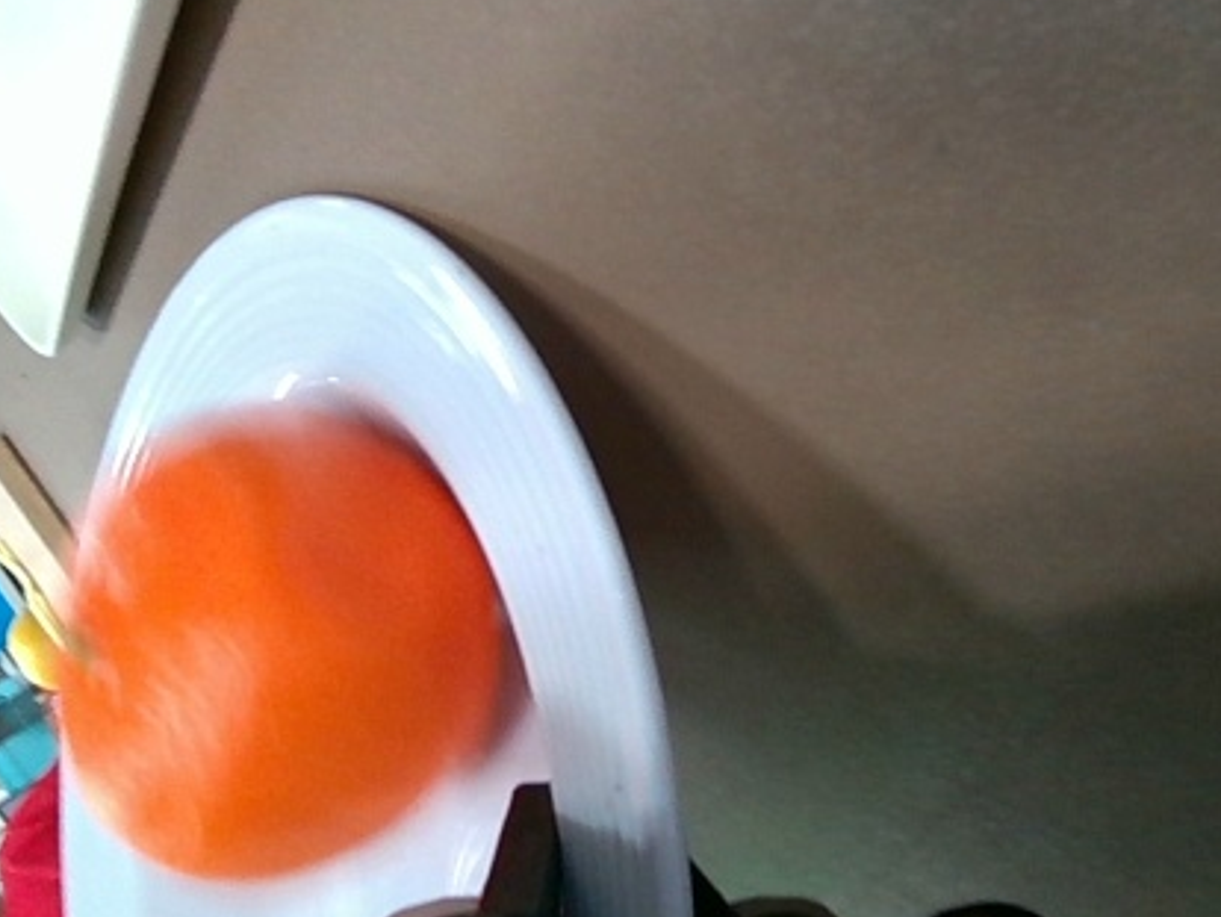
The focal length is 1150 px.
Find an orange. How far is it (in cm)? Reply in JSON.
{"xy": [284, 667], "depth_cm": 14.9}
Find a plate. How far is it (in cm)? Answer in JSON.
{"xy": [334, 299], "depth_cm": 17.3}
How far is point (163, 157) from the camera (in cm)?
23.1
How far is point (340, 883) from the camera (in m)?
0.218
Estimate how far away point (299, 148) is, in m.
0.184
